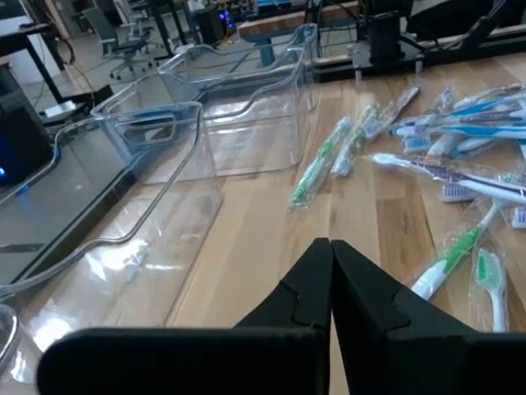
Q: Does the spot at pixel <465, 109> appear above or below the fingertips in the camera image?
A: above
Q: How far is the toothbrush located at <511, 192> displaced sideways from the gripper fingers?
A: right: 6.2 inches
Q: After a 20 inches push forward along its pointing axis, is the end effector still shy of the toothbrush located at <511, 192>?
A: no
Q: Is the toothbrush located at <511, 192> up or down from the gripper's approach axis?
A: down
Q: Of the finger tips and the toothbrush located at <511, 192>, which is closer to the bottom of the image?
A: the finger tips
